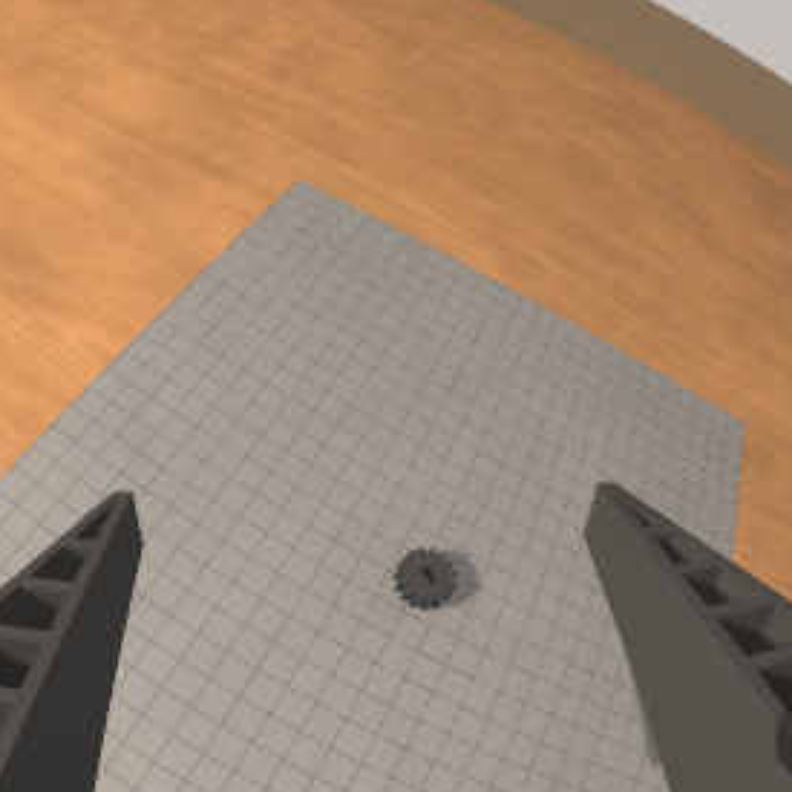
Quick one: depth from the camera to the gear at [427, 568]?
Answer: About 24.3 centimetres
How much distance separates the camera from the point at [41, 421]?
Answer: About 25.5 centimetres
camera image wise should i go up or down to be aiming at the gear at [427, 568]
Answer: Down
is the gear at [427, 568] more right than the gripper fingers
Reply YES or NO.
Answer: YES
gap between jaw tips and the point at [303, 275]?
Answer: About 22.9 centimetres
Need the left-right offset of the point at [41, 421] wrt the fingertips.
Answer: Left by 12.4 centimetres
